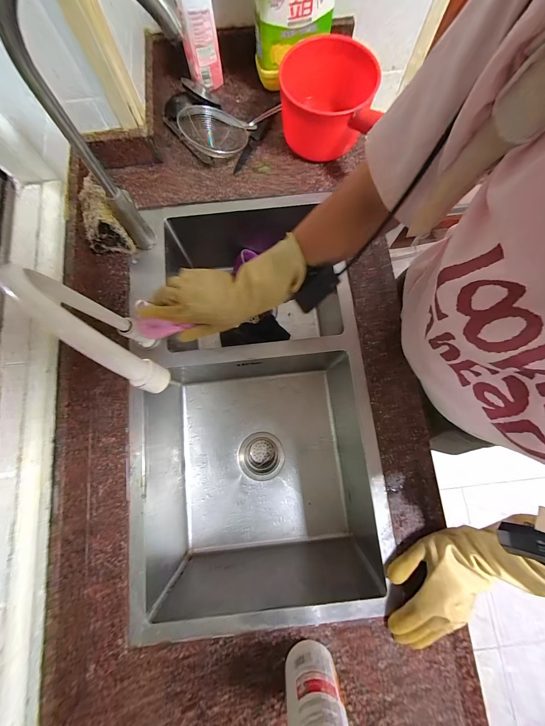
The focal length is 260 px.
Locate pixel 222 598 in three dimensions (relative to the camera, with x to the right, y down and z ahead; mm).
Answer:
(-83, 392, 430)

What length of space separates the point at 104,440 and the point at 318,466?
44.2 centimetres

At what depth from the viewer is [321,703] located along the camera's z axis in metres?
0.30

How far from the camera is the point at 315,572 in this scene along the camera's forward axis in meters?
0.48

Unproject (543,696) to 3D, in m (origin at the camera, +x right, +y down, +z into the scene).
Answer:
(1.084, 1.335, 1.034)

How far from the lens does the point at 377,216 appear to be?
0.30 metres

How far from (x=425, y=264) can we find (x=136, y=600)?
0.67 meters

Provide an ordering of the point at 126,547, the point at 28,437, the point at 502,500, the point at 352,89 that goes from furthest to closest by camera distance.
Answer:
the point at 502,500, the point at 352,89, the point at 126,547, the point at 28,437

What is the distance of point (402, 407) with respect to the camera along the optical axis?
0.45 metres

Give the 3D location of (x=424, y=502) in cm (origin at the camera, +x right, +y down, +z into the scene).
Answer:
(24.5, 22.6, 41.7)

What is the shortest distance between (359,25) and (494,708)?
2.19 metres

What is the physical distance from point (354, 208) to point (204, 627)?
2.054 feet

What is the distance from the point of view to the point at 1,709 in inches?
11.74

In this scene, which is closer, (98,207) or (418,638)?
(418,638)

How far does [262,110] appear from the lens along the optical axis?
580mm

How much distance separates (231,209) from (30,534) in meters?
0.61

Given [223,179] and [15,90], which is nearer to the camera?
[15,90]

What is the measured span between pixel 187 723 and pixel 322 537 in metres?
0.34

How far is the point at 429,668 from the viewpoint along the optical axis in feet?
1.24

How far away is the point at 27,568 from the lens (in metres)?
0.33

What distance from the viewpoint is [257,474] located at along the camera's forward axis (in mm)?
613

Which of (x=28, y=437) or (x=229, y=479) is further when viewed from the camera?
(x=229, y=479)

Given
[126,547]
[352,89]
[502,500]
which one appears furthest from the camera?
[502,500]
